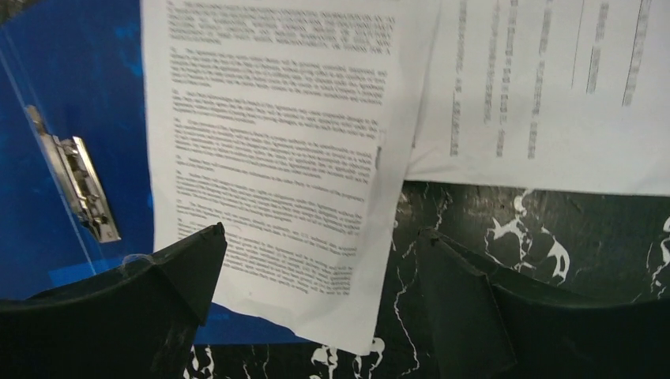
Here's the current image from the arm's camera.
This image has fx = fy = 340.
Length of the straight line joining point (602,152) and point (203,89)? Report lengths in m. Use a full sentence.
The Euclidean distance from point (602,152) to point (203,89) measures 0.26 m.

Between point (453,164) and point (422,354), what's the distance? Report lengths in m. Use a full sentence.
The estimated distance from point (422,354) to point (453,164) is 0.15 m.

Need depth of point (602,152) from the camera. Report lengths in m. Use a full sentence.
Point (602,152) sits 0.19 m from the camera.

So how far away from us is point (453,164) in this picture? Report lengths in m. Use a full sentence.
Point (453,164) lies at roughly 0.22 m from the camera.

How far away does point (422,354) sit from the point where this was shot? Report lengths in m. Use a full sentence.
Point (422,354) is at a depth of 0.27 m.

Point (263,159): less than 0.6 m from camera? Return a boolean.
True

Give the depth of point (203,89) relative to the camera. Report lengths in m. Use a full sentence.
Point (203,89) has a depth from the camera of 0.25 m.

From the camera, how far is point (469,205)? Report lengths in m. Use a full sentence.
The range from the camera to point (469,205) is 0.23 m.

